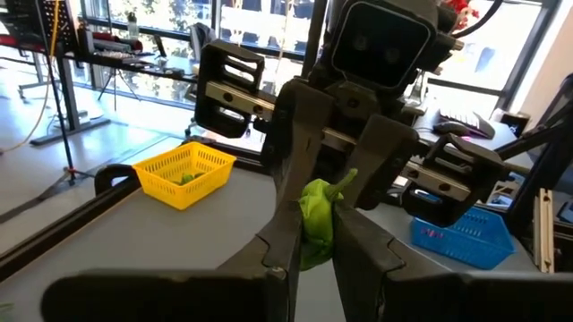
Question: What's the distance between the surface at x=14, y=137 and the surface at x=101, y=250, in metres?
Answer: 2.653 m

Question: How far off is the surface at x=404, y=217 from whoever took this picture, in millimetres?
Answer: 569 mm

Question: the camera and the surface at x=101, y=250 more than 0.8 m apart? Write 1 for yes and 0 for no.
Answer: 0

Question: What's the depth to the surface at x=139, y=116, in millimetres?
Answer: 3022 mm

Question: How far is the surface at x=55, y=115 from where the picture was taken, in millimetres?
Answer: 2564 mm

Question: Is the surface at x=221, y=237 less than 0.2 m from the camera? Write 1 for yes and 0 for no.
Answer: 0

